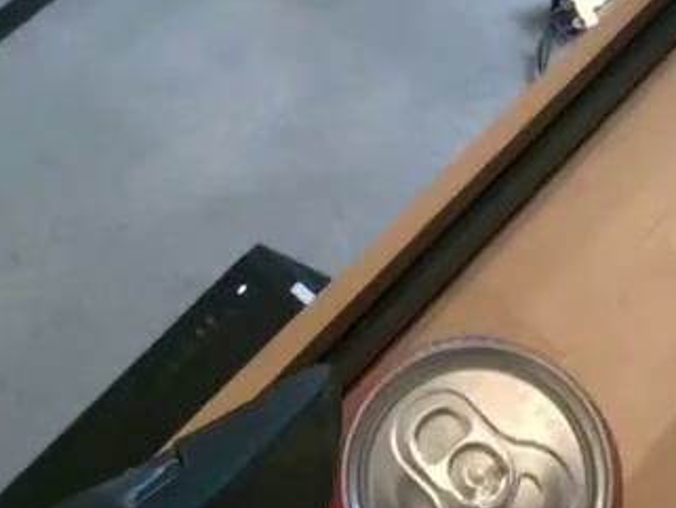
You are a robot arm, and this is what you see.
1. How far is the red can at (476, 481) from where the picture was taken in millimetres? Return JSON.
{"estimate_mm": 124}
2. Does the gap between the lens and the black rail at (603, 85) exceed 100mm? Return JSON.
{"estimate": true}
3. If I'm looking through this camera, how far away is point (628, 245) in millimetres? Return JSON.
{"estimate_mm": 260}
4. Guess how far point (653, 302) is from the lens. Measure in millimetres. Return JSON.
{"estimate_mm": 250}
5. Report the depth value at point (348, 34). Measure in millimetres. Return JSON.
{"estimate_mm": 1269}
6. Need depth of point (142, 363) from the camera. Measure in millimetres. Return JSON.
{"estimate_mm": 688}
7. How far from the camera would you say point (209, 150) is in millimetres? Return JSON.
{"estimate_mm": 1219}
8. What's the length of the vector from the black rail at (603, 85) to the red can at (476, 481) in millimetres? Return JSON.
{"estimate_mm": 209}
